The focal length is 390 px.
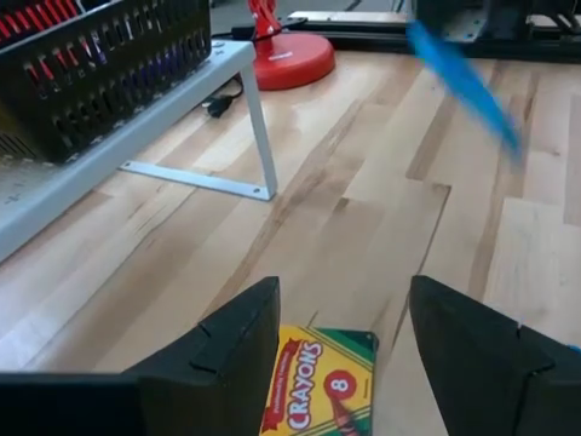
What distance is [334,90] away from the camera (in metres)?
0.52

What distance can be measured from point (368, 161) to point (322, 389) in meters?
0.23

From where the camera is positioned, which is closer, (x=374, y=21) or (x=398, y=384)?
(x=398, y=384)

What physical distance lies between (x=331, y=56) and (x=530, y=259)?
404 mm

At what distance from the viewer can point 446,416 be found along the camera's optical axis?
0.276 feet

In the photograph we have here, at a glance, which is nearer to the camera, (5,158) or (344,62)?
(5,158)

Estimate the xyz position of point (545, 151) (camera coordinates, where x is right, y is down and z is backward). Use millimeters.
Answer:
(241, -62, -355)

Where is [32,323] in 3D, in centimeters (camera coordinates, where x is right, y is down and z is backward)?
(-19.4, 8.0, -30.3)

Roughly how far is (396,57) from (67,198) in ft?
1.67

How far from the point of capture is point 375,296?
27.0 cm

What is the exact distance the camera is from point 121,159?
209 mm

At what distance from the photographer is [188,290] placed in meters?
0.30

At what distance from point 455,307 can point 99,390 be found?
0.232 feet

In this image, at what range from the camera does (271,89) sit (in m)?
0.54

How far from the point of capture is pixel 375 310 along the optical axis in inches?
10.29

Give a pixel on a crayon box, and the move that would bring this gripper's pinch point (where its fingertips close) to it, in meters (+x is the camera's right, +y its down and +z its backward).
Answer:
[318,386], offset (0.000, 0.075, -0.110)

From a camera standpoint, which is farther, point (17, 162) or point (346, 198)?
point (346, 198)

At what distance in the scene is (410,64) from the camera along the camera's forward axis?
54.0 centimetres
